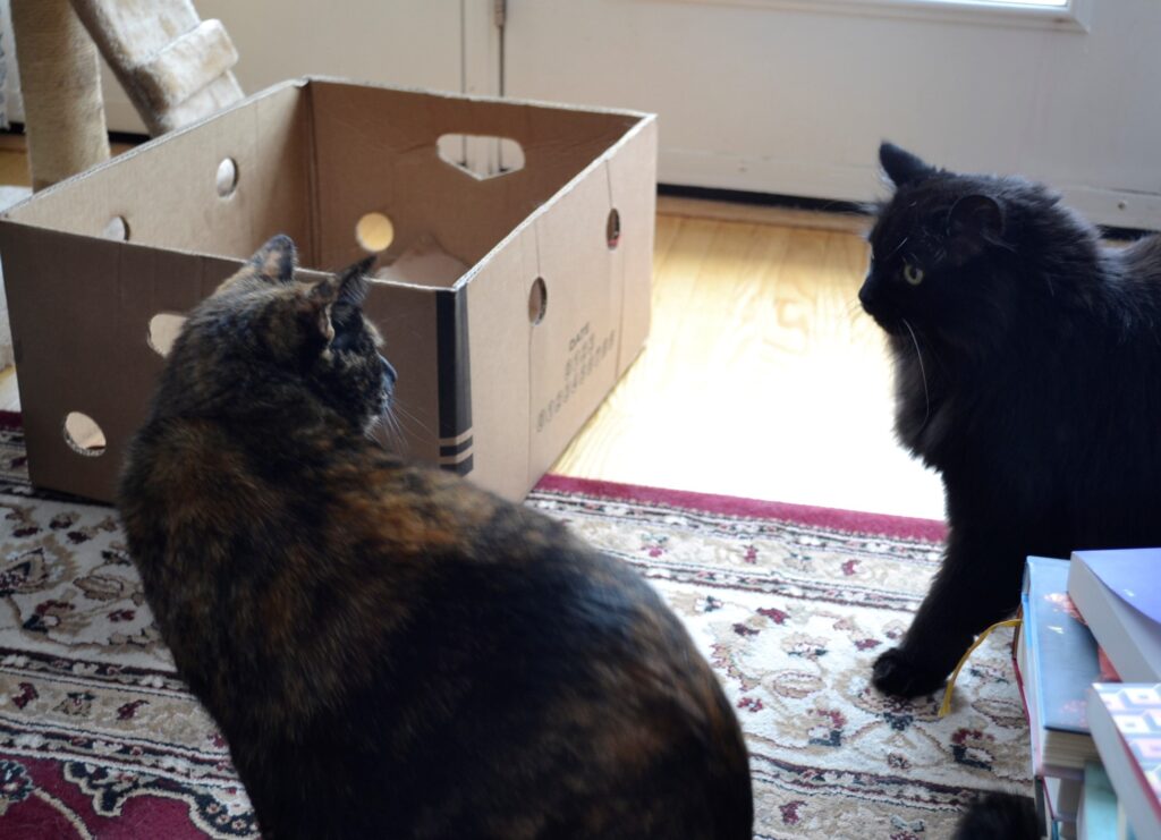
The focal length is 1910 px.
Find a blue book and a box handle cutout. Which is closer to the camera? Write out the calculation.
Blue book: at (1057, 671), depth ≈ 109.6 cm
Box handle cutout: at (481, 154), depth ≈ 200.1 cm
Depths: 109.6 < 200.1
Closer to the camera: blue book
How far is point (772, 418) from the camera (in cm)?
160.0
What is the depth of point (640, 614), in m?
1.028
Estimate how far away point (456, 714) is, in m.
1.008
